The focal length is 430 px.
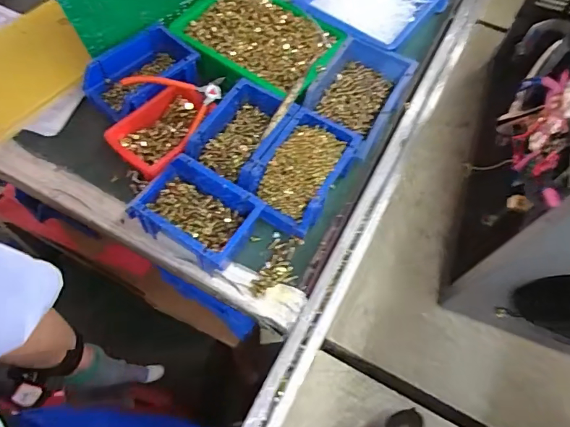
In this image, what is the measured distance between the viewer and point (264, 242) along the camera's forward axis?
0.60 meters

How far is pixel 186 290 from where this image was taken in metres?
0.81

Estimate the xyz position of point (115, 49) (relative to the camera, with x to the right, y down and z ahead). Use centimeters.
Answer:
(-26.2, -25.5, 66.3)

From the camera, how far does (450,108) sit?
750mm

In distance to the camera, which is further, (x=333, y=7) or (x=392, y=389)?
(x=333, y=7)

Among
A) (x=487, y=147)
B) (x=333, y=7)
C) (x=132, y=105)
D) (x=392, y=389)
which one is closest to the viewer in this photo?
(x=392, y=389)

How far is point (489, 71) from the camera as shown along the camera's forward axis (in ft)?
2.50

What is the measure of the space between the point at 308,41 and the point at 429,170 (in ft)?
0.95

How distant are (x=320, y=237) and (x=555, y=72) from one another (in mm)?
373

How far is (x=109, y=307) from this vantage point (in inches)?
53.48

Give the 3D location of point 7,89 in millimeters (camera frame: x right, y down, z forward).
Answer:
(-480, -215, 746)

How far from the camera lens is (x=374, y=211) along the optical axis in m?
0.66

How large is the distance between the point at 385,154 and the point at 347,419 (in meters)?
0.40

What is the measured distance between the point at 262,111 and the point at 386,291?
1.063ft

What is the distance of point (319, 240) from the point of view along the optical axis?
1.967 feet

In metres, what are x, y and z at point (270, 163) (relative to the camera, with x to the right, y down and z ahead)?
(-0.019, -0.067, 0.578)

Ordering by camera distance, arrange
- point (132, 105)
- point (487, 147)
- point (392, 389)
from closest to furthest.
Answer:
point (392, 389)
point (132, 105)
point (487, 147)

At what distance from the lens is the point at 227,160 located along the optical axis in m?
0.62

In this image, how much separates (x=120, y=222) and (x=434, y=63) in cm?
61.3

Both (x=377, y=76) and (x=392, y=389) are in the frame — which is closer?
(x=392, y=389)

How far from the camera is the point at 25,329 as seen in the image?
365mm

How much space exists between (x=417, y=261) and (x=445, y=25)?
50.2 cm

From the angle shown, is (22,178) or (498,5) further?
(498,5)
